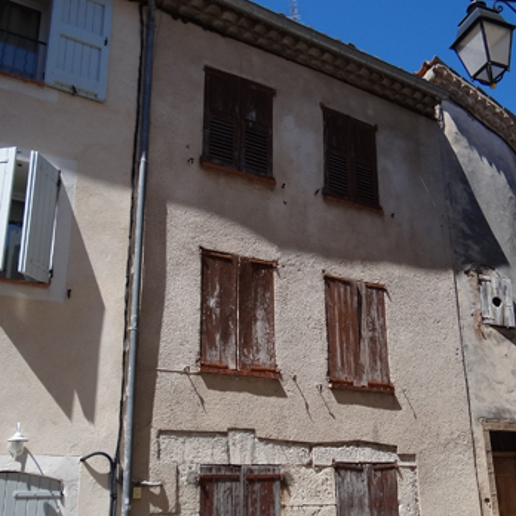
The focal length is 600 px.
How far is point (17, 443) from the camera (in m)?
5.828
